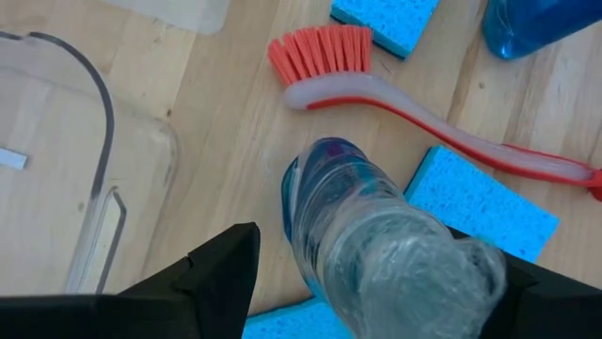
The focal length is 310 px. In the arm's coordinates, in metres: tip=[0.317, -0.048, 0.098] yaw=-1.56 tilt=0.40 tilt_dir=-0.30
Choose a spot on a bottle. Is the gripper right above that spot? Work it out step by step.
Bottle: pixel (525, 24)
Spot straight below the gripper: (300, 204)
Error right in the image ≈ 0.139 m
Error up in the image ≈ 0.115 m
Image right, in the arm's axes = (cos(yaw), sin(yaw)) = (cos(-1.56), sin(-1.56)) = (0.011, -1.000)
Image up, in the arm's axes = (-sin(yaw), cos(yaw)) = (1.000, 0.011)
Move = error right × image right + error up × image up = 0.139 × (0.011, -1.000) + 0.115 × (1.000, 0.011) = (0.117, -0.138) m
Target = tip + move = (0.317, -0.048) + (0.117, -0.138) = (0.434, -0.186) m
Distance to move = √(0.117² + (-0.138)²) = 0.181 m
Lined up (within 0.02 m)? 0.181 ≥ 0.02, so no
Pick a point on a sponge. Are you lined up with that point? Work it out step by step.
Sponge: pixel (452, 191)
Spot straight below the gripper: (300, 204)
Error right in the image ≈ 0.104 m
Error up in the image ≈ 0.008 m
Image right, in the arm's axes = (cos(yaw), sin(yaw)) = (cos(-1.56), sin(-1.56)) = (0.011, -1.000)
Image up, in the arm's axes = (-sin(yaw), cos(yaw)) = (1.000, 0.011)
Move = error right × image right + error up × image up = 0.104 × (0.011, -1.000) + 0.008 × (1.000, 0.011) = (0.009, -0.104) m
Target = tip + move = (0.317, -0.048) + (0.009, -0.104) = (0.326, -0.152) m
Distance to move = √(0.009² + (-0.104)²) = 0.104 m
Lined up (within 0.02 m)? 0.104 ≥ 0.02, so no
